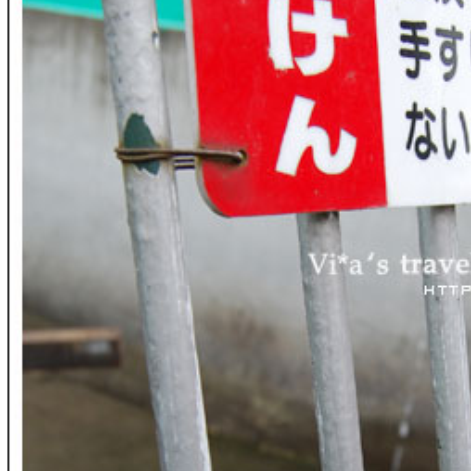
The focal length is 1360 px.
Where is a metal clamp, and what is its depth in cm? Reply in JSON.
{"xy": [178, 156], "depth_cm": 95.5}
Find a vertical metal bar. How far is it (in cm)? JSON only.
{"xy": [175, 347], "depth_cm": 97.1}
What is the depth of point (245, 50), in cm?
97.3
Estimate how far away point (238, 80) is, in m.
0.970
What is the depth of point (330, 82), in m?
1.013
